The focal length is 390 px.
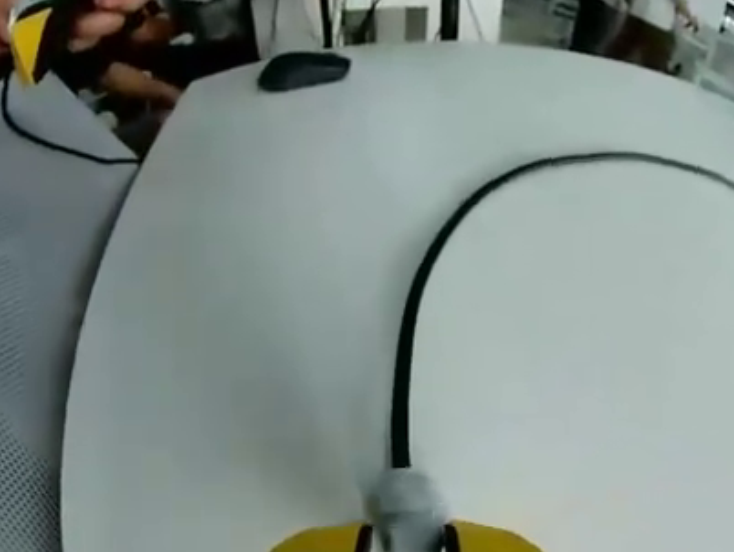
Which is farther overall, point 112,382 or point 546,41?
point 546,41

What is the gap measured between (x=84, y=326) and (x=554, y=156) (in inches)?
13.28

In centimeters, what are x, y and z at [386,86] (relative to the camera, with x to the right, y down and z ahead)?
(1.6, -19.4, 36.3)

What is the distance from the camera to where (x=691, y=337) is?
0.496ft

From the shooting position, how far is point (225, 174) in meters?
0.267

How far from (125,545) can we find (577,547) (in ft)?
0.574

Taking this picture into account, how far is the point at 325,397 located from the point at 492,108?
11.72 inches

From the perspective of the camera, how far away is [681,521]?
0.304 ft

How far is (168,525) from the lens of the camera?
0.365 ft

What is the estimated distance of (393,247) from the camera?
0.657 ft

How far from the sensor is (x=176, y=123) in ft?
1.187

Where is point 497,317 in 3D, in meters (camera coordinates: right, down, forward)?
(0.059, 0.018, 0.167)

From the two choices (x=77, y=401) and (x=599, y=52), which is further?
(x=599, y=52)

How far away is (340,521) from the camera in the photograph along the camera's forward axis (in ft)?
0.370

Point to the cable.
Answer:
(408, 329)

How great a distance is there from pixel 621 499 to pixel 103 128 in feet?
1.457

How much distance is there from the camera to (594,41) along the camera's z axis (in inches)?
107.17

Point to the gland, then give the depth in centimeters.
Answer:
(411, 510), 9.6 centimeters

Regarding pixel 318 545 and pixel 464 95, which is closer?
pixel 318 545
